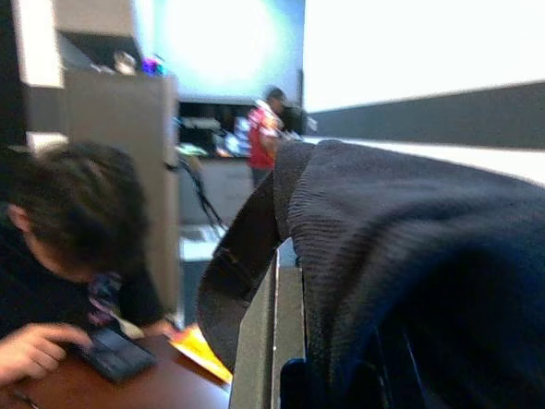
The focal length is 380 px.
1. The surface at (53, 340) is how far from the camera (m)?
0.630 meters.
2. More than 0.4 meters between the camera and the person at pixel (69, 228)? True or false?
True.
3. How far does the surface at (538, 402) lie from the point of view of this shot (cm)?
7.3 centimeters.
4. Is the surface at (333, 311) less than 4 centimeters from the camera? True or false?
False.
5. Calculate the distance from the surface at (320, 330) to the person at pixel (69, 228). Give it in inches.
22.1 inches.
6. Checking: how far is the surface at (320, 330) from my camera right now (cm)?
6.9 centimeters.
